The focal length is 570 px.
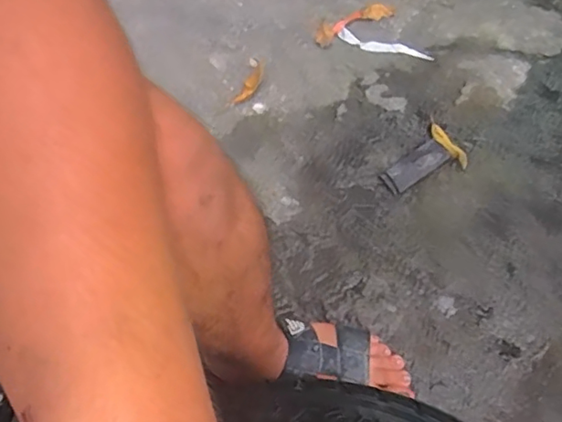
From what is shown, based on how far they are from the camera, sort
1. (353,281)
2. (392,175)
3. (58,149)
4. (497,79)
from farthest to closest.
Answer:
(497,79)
(392,175)
(353,281)
(58,149)

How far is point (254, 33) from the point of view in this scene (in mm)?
1134

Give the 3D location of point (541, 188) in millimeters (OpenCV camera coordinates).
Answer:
(400, -34, 838)

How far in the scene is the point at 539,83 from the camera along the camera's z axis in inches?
38.34

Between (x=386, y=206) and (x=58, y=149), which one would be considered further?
(x=386, y=206)

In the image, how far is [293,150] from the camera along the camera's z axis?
94.7cm

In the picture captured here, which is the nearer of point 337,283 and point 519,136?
point 337,283

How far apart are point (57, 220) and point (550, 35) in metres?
1.12

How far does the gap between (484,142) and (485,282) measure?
262mm

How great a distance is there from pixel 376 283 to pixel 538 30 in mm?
673

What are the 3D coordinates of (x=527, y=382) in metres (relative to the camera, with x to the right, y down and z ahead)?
(0.305, 0.212, 0.676)

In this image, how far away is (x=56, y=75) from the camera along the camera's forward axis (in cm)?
20.0

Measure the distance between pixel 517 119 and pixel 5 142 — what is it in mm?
900

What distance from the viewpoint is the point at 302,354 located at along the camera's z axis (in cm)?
64.8

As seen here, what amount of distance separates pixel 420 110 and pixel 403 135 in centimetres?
6.0

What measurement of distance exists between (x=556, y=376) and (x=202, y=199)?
564mm

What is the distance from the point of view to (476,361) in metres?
0.70

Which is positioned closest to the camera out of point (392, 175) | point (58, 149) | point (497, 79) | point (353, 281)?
point (58, 149)

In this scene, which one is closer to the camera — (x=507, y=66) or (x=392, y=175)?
(x=392, y=175)

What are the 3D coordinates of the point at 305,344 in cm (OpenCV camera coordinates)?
(2.9, 15.4, 65.3)

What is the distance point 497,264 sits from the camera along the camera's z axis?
0.78 m

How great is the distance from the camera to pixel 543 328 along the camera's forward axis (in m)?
0.71

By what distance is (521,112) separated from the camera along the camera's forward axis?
0.94 metres
